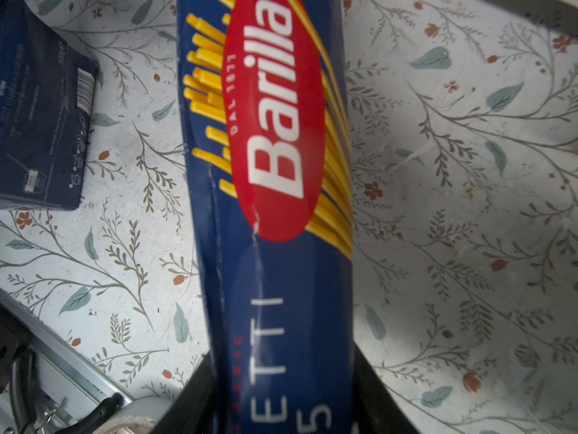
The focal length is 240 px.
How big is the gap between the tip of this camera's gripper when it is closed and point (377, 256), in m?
0.120

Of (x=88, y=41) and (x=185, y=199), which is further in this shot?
(x=88, y=41)

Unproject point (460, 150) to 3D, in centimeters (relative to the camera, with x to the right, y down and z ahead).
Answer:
(13.4, -4.9, 19.0)

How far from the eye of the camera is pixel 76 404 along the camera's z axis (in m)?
0.205

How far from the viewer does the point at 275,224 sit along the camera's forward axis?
0.065 meters

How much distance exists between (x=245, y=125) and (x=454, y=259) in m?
0.187

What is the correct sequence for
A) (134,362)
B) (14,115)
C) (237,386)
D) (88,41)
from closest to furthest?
(237,386) → (14,115) → (134,362) → (88,41)

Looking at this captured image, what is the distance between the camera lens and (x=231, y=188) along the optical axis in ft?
0.218

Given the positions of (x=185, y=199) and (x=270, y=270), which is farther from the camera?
(x=185, y=199)

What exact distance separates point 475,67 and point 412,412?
25.2 centimetres

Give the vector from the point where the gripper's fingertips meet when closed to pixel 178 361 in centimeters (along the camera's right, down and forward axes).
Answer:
(-8.8, 6.1, 10.4)

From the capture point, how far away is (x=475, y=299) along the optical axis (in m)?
0.180

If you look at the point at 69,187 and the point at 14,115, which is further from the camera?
the point at 69,187

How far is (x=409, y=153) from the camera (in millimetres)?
195

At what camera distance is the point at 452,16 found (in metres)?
0.201

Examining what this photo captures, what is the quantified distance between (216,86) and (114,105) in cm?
22.4

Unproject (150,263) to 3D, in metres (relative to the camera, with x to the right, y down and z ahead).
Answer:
(-0.119, 0.037, 0.210)

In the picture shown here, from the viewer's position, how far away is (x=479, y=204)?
0.608 ft

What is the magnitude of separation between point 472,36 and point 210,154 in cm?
24.8

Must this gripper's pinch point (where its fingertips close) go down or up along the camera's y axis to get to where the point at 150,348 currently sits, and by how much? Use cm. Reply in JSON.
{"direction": "down", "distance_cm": 5.4}

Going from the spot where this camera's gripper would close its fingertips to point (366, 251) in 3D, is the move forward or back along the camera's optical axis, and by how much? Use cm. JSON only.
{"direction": "forward", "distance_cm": 9.6}

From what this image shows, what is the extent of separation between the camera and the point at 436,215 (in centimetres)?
18.8

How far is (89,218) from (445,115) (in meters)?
0.319

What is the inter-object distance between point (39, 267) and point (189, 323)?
15.3cm

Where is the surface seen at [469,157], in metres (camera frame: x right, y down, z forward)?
(0.140, -0.043, 0.189)

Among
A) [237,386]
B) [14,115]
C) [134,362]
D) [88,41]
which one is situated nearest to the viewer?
[237,386]

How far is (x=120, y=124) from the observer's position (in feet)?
0.741
